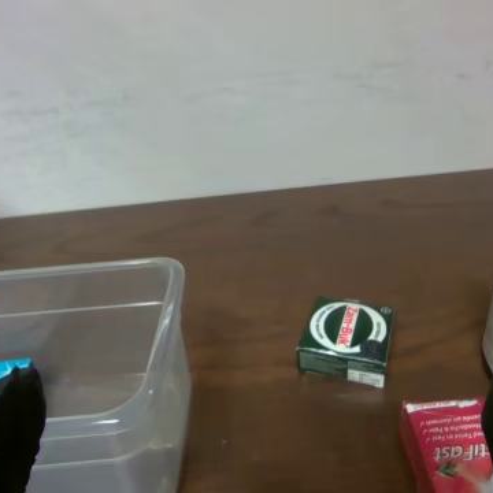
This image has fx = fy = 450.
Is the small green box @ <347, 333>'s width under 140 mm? Yes.
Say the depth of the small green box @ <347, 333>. Approx. 322 mm.
